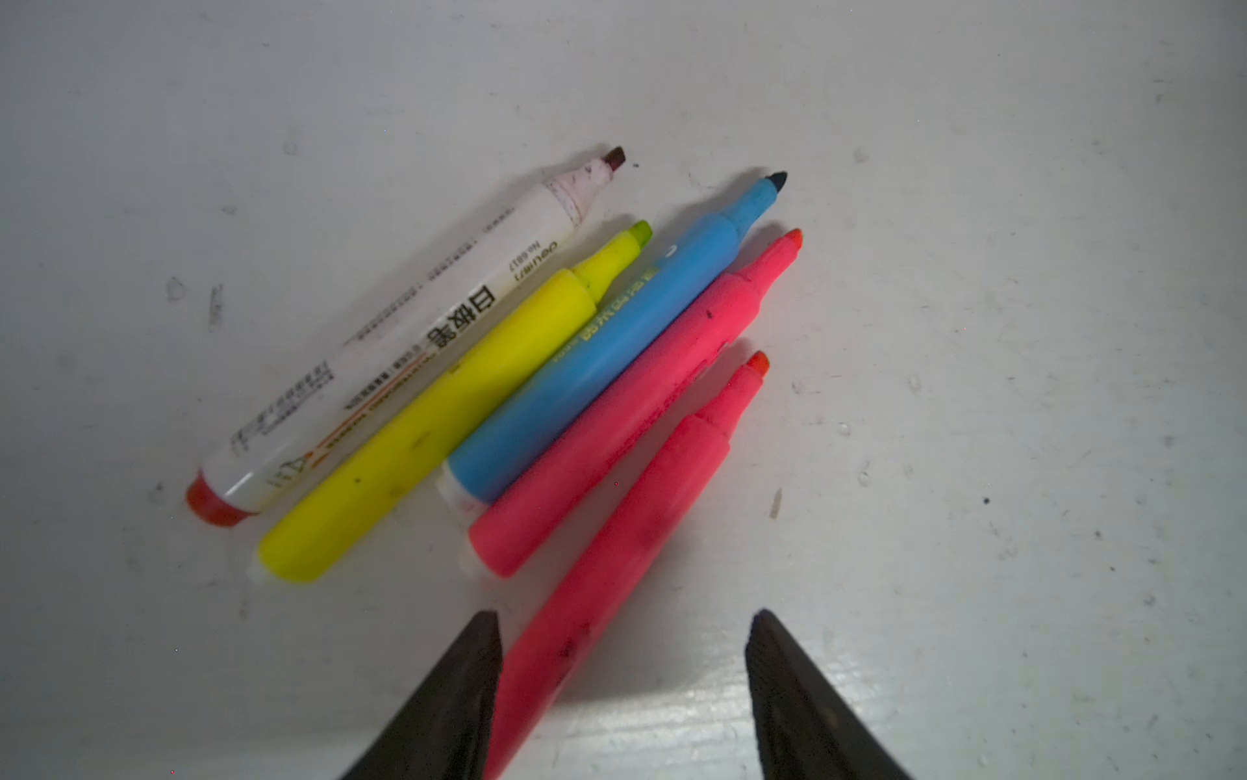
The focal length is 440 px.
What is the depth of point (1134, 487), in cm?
13.9
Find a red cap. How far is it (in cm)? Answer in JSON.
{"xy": [205, 502], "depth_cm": 9.8}
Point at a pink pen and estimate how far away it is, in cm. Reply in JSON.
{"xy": [556, 643], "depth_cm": 10.4}
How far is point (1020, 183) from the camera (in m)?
0.145
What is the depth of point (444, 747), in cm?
6.9
